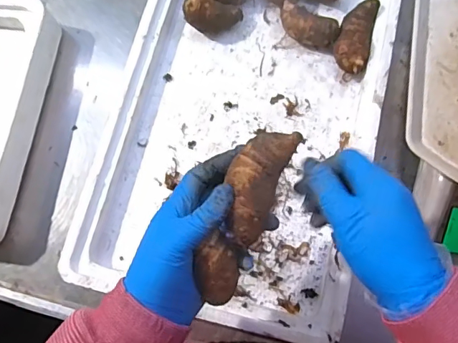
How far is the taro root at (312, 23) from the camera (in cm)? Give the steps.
Opposite edges: (279, 11), (338, 36)
Actual span ≈ 7.6 cm
Span in the image = √((338 - 279)² + (36 - 11)²) = 64 px
Focal length ≈ 450 px
Distance = focal length × actual span / span in the image = 450 × 7.6 / 64 = 53.4 cm
